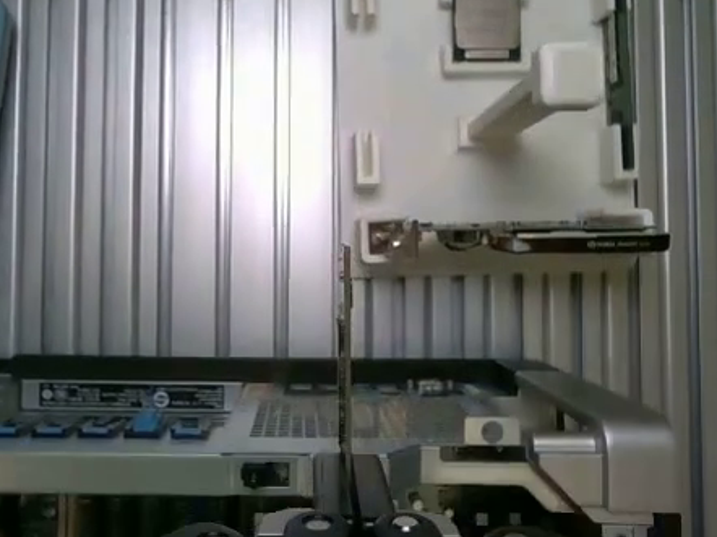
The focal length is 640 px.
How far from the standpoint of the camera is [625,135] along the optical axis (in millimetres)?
421

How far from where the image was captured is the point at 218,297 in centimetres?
42.3

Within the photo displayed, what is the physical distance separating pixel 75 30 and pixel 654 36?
0.401 meters

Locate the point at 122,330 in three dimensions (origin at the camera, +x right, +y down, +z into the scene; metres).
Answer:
(-0.157, 0.041, 0.414)

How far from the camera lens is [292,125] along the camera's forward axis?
0.428 meters

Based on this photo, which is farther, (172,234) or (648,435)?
(172,234)

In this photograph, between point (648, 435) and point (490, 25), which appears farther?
point (490, 25)

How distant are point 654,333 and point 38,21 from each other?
0.471 m

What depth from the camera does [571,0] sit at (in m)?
0.437

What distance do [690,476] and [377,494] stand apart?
40.0 centimetres

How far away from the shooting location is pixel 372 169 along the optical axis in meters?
0.410

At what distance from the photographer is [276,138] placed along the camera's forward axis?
1.401 feet

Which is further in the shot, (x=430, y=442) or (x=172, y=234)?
(x=172, y=234)

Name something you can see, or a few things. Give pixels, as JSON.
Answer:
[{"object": "thin dark-green ram stick", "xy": [346, 357]}]

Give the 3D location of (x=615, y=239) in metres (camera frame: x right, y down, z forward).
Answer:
(0.142, -0.017, 0.368)

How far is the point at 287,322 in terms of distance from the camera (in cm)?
42.8

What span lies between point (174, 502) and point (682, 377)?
1.134 ft

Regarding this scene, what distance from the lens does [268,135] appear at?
427mm
